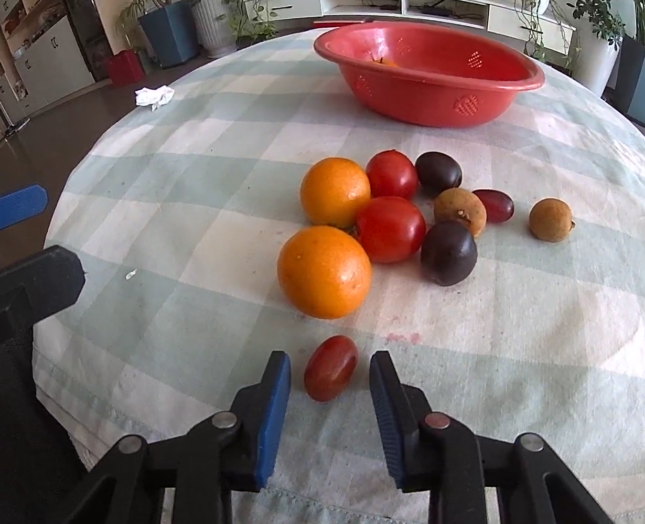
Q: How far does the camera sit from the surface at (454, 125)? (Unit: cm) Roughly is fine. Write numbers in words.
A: Twenty-one centimetres
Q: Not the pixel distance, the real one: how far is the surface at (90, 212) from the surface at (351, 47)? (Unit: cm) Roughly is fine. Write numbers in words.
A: Twenty-eight centimetres
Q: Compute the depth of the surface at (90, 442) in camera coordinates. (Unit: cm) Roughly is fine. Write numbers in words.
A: Eleven centimetres
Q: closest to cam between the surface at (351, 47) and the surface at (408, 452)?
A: The surface at (408, 452)
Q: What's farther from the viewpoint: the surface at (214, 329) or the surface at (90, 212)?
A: The surface at (90, 212)
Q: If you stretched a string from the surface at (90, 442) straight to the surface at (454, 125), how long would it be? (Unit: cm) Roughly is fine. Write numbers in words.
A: Thirty centimetres
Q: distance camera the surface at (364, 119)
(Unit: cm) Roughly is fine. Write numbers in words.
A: Twenty-four centimetres
